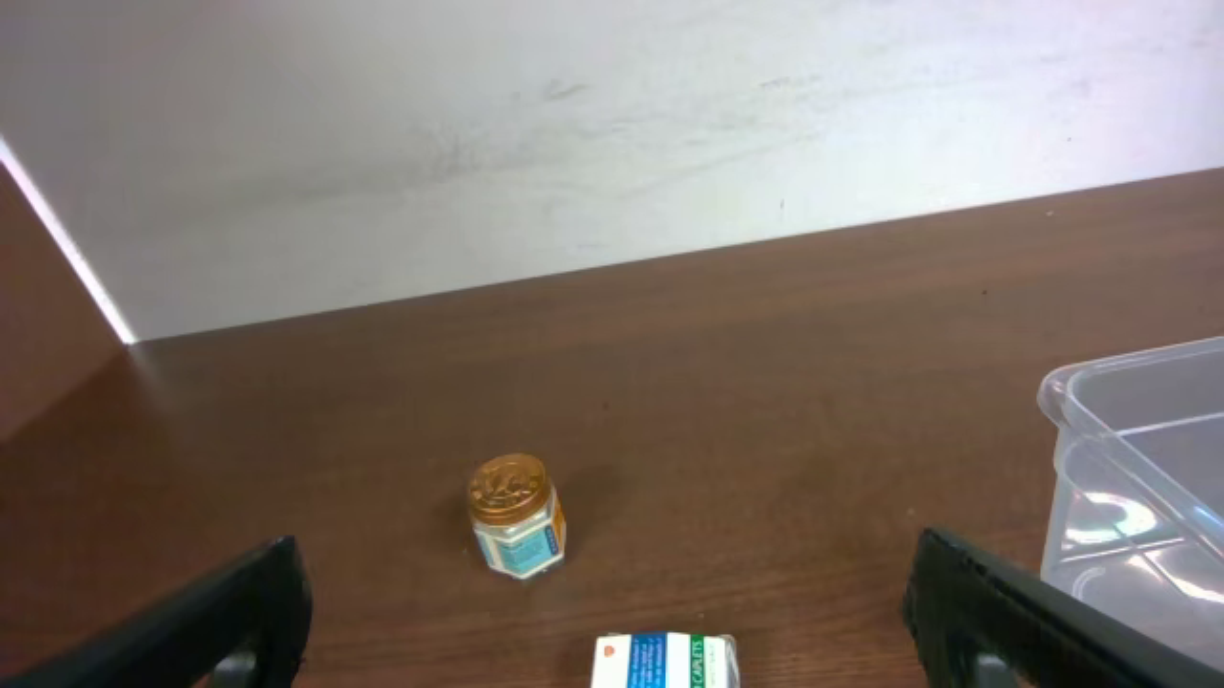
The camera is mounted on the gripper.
From the camera's point of view, is the white-and-blue Panadol box at column 643, row 660 or the gold lid at column 507, row 488 farther away? -> gold lid
Jaw opening for the gold lid at column 507, row 488 in cm? Just the number. -> 3.8
What's the as-the-crow-flies distance from the gold lid at column 507, row 488 to the white-and-blue Panadol box at column 643, row 660 in cm? Just the number. -> 9.9
